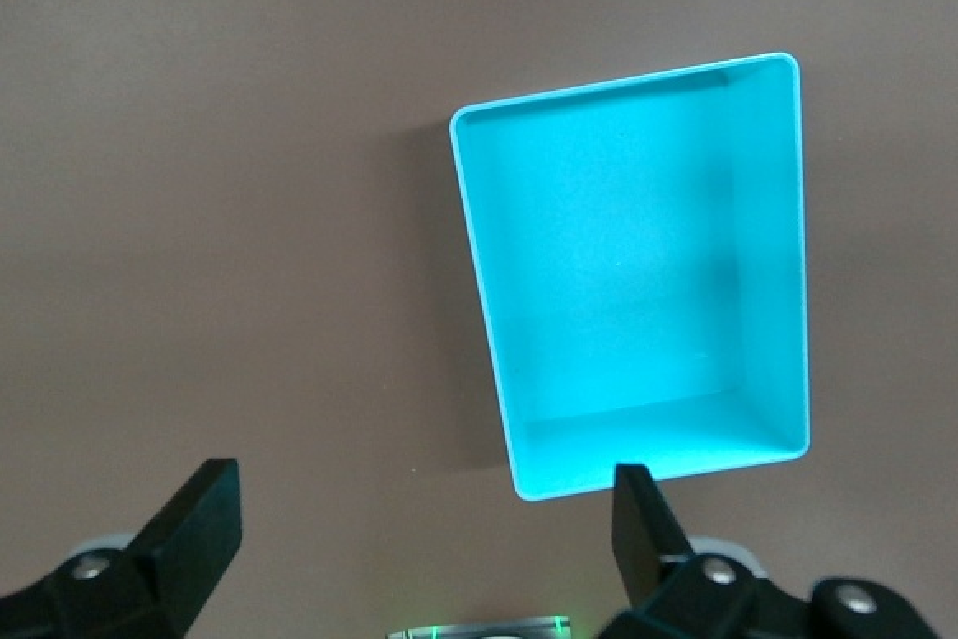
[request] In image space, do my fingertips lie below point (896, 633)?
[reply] no
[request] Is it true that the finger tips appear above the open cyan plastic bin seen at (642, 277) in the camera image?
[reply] no
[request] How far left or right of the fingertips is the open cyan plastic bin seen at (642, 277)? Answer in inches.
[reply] right by 6.5 in
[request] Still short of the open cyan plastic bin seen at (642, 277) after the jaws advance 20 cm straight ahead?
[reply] yes
